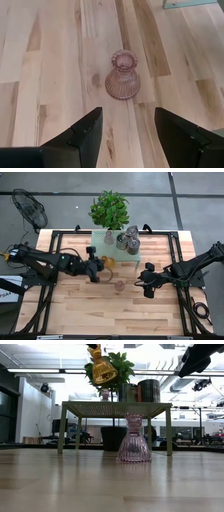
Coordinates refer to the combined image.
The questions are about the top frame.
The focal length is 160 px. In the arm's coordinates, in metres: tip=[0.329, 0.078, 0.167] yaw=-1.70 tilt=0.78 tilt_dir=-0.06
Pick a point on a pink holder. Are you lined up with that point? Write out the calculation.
Pink holder: pixel (123, 77)
Going straight down, the gripper lands at: (129, 139)
Gap right in the picture: about -0.008 m
Gap up in the picture: about 0.094 m
Picture right, in the arm's axes = (cos(yaw), sin(yaw)) = (cos(-1.70), sin(-1.70)) = (-0.129, -0.992)
Picture up, in the arm's axes = (-sin(yaw), cos(yaw)) = (0.992, -0.129)
Move = gap right * picture right + gap up * picture up = -0.008 * (-0.129, -0.992) + 0.094 * (0.992, -0.129) = (0.094, -0.004) m
Target = tip + move = (0.329, 0.078) + (0.094, -0.004) = (0.423, 0.074) m
Distance to move = sqrt(0.094^2 + (-0.004)^2) = 0.094 m
Lined up (within 0.02 m)? 0.094 >= 0.02, so no
